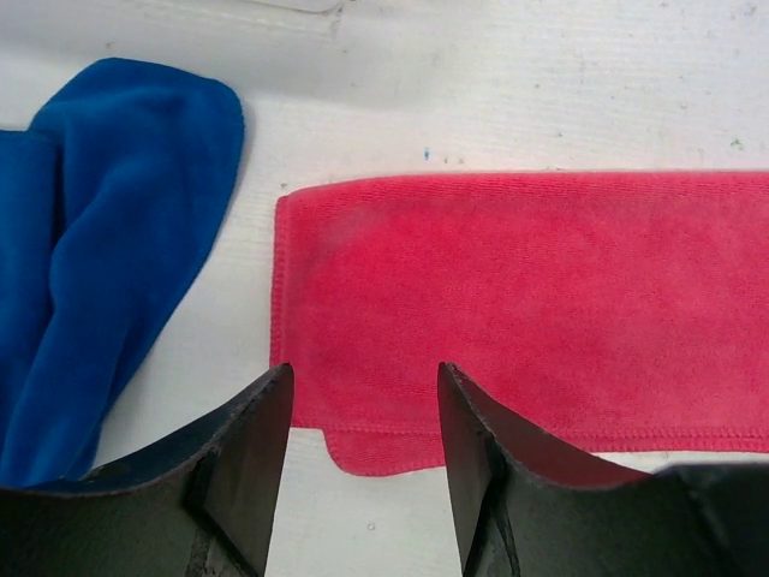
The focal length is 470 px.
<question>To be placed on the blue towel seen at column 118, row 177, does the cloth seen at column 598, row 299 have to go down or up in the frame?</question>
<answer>up</answer>
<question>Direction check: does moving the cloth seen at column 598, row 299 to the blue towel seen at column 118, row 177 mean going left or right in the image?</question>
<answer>left</answer>
